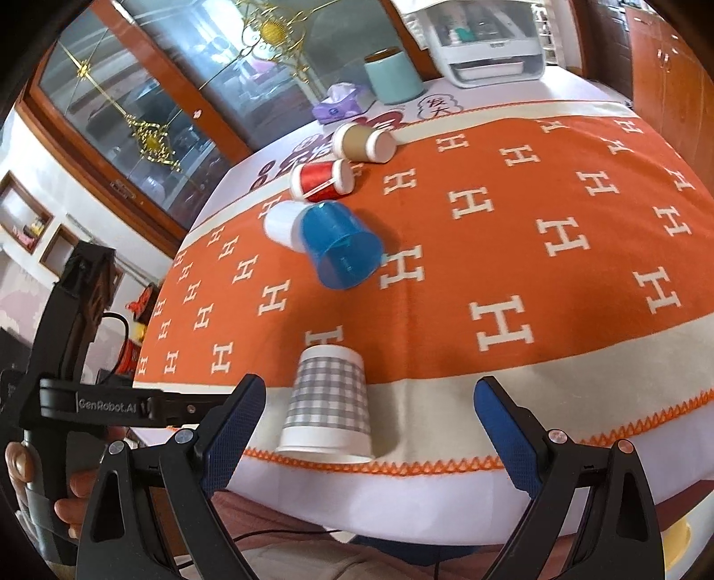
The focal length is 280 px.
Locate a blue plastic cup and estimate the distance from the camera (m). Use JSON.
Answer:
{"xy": [341, 248], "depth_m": 0.258}

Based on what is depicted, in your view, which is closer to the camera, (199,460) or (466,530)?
(199,460)

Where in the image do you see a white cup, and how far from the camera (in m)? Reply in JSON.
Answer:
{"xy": [280, 221], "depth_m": 0.337}

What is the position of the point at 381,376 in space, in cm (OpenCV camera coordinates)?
(1.1, 6.2, 23.9)

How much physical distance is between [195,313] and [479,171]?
0.522 meters

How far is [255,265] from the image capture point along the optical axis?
41.0 cm

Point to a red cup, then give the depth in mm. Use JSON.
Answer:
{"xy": [321, 179], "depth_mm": 358}

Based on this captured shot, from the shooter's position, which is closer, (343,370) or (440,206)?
(343,370)

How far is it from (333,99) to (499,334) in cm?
69.4

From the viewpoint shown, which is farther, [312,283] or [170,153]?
[170,153]

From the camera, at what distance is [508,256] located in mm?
238

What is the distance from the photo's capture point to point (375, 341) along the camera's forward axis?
0.259 meters

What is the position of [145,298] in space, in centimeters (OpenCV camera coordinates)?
(-131.3, -4.6, 121.3)

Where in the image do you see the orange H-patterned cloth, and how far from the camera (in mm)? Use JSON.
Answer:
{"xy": [512, 249], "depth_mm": 238}

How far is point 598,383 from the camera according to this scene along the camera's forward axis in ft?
0.503

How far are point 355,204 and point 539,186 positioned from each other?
0.250 metres

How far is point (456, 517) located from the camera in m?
0.156

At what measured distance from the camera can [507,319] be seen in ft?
0.699

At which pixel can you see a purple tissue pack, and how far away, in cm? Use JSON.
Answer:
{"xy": [338, 103], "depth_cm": 54.5}

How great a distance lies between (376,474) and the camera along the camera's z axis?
19.7 centimetres

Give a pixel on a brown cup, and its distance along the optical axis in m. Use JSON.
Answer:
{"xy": [364, 142], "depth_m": 0.364}

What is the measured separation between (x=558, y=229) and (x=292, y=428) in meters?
0.301

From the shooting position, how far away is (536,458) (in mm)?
62
